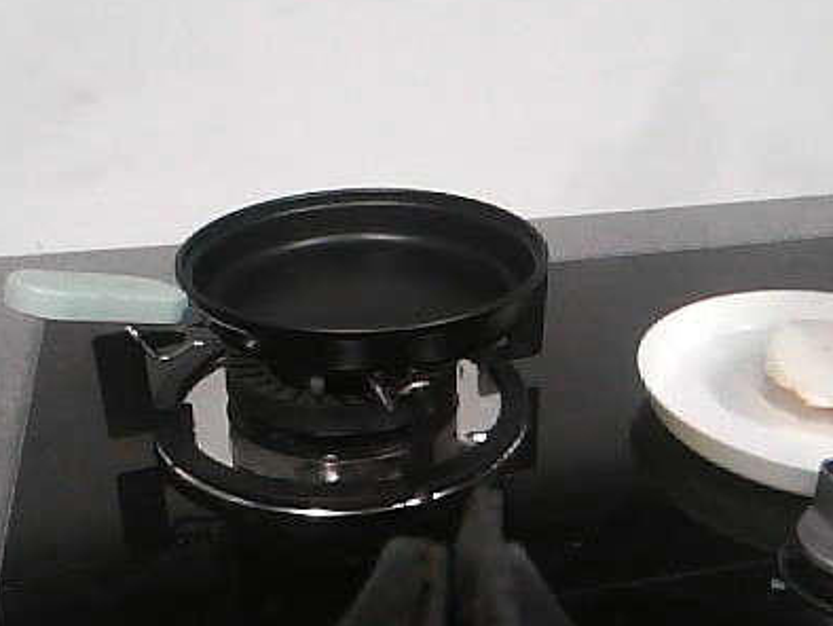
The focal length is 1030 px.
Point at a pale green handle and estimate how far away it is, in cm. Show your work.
Location: (62, 297)
Edge pixels: (4, 292), (186, 302)
Size in the image = sqrt((186 - 4)^2 + (302 - 292)^2) = 182 px
Actual size: about 6.3 cm
Depth = focal length * actual size / size in the image = 1030 * 6.3 / 182 = 35.7 cm
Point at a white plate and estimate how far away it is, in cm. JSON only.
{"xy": [700, 360], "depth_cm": 54.8}
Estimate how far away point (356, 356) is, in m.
0.395
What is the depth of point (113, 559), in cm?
40.4
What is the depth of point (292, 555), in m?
0.407
